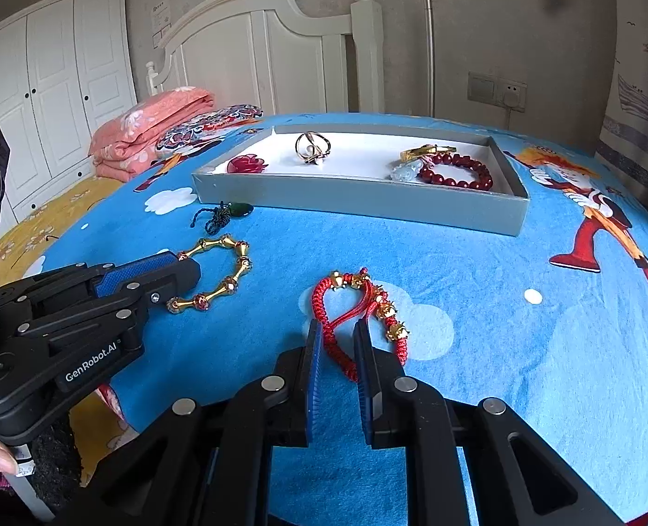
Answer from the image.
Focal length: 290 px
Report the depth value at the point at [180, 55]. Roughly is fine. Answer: 1083mm from the camera.
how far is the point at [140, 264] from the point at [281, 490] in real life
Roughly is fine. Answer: It's about 146mm.
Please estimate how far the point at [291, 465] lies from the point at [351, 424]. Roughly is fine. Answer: Somewhere around 30mm.
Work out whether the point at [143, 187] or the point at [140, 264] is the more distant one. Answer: It would be the point at [143, 187].
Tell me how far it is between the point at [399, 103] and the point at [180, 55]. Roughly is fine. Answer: About 1202mm.
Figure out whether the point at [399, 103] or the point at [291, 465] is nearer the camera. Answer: It's the point at [291, 465].
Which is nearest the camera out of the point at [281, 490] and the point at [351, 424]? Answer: The nearer one is the point at [281, 490].
